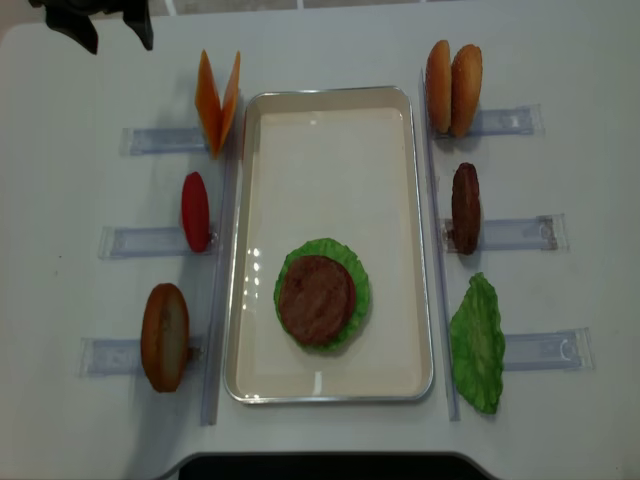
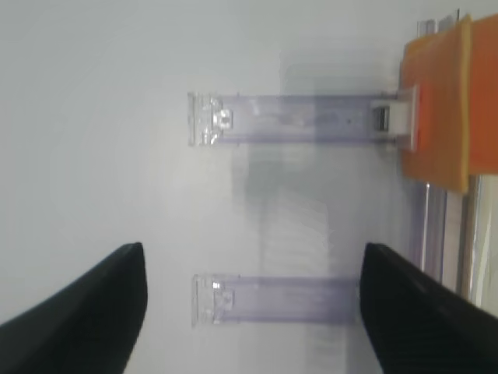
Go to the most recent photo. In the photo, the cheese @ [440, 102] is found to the right of the gripper.
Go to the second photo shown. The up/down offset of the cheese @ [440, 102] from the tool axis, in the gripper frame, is 2.8 cm up.
